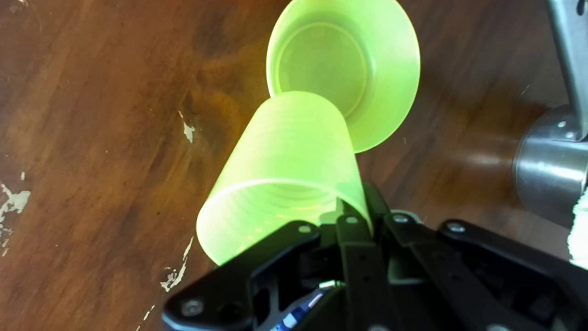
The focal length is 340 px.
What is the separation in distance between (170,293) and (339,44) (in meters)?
0.25

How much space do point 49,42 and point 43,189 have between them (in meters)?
0.10

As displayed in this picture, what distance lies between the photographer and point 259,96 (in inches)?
10.62

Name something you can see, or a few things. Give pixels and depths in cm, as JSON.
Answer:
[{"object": "yellow bowl", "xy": [342, 65], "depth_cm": 28.7}, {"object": "yellow cup", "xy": [287, 147], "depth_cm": 15.0}]

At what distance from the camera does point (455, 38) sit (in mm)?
321

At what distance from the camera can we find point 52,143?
0.23m

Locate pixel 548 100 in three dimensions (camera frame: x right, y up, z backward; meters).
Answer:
(0.283, 0.076, -0.378)

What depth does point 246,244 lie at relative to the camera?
17.1cm

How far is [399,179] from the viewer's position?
12.99 inches

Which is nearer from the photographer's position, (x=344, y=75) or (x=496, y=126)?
(x=344, y=75)

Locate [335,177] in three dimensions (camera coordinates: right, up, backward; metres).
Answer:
(0.016, -0.004, -0.141)

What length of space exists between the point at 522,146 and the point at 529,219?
94 millimetres

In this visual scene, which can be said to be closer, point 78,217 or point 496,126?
point 78,217

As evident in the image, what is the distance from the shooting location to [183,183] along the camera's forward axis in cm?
26.3

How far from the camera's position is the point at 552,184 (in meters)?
0.34

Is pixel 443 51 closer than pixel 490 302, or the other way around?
pixel 490 302

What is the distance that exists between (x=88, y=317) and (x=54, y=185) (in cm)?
10.6

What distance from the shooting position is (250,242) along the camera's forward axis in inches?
6.80
